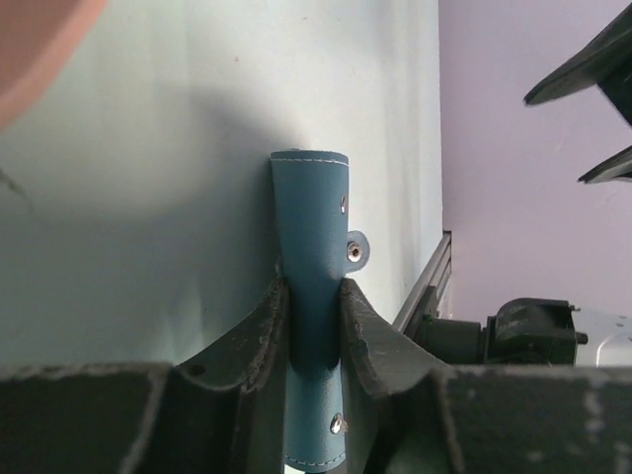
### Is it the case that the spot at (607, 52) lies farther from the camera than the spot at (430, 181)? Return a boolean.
False

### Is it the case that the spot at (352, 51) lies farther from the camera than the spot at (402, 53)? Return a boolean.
False

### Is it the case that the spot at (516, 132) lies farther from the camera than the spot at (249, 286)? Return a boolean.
True

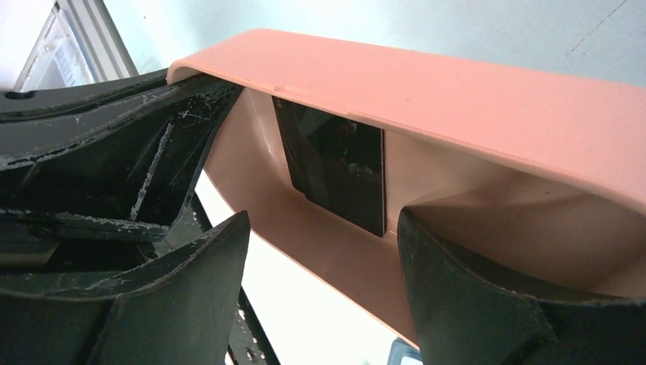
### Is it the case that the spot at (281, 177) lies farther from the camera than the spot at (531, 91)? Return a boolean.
True

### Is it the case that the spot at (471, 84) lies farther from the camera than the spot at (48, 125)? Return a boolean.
False

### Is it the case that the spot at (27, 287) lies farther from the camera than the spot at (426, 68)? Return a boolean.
True

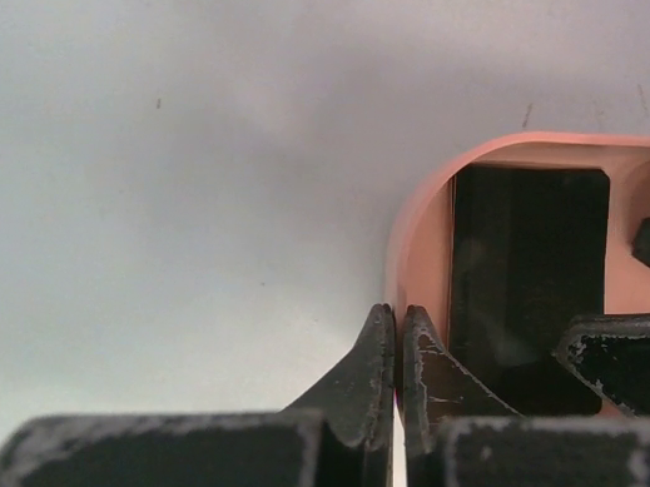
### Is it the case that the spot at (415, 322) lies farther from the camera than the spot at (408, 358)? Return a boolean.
True

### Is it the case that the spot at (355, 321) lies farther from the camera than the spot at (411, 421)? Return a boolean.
True

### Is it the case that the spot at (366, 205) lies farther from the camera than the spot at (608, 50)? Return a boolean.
False

